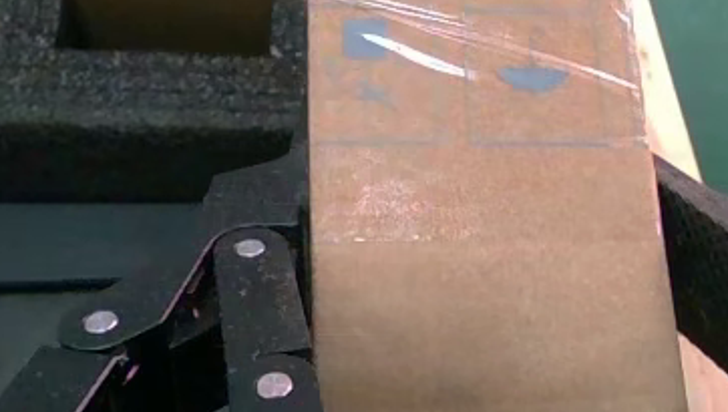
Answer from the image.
(1) Based on this photo, what's the distance between the small brown box at <471, 218> and the surface at <167, 304> in cm? Answer in a sentence.
Solution: The segment joining the small brown box at <471, 218> and the surface at <167, 304> has a length of 4.3 centimeters.
(2) I'd like the distance from the camera to the small brown box at <471, 218>. [cm] Answer in a sentence.
Solution: Seen from the camera, the small brown box at <471, 218> lies at a depth of 12.3 centimeters.
(3) Tell me the distance from the viewpoint to the black foam blocks at <29, 107>. [cm] Answer in a sentence.
Solution: The camera's distance to the black foam blocks at <29, 107> comes out to 38.4 centimeters.
(4) What's the camera depth reading for the surface at <274, 362> in cm? Answer in a sentence.
Solution: The surface at <274, 362> appears at a camera distance of 9.6 centimeters.
(5) What is the distance between the camera and the surface at <405, 212> in cm? Answer in a sentence.
Solution: The depth at the surface at <405, 212> is 12.3 centimeters.
(6) How far from the camera would you say the surface at <167, 304> is in cm? Answer in a sentence.
Solution: The surface at <167, 304> lies at roughly 10.9 centimeters from the camera.
(7) From the camera's point of view, which is nearer: the surface at <31, 5> or the surface at <598, 117>? Answer in a sentence.
Solution: Between the surface at <31, 5> and the surface at <598, 117>, the one more in the foreground is the surface at <598, 117>.
